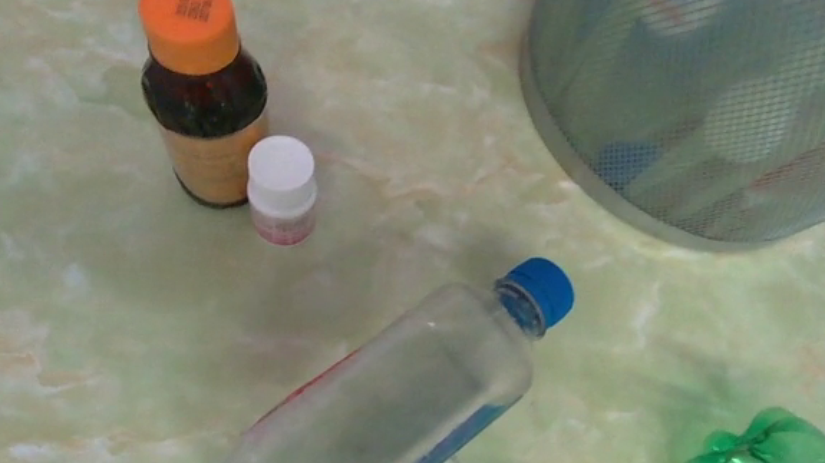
Q: How wide is the small white-capped vial at (281, 191) where the fingers would close on it (inches)? A rough figure will do.
A: 1 inch
Q: Checking: how far is the pale green table at (98, 349) from my camera right now (inches)? A rough figure will do.
A: 9 inches
Q: how far between the bin at (686, 105) and the brown bottle at (203, 105)
(in inches) A rough figure will do.
A: 7 inches
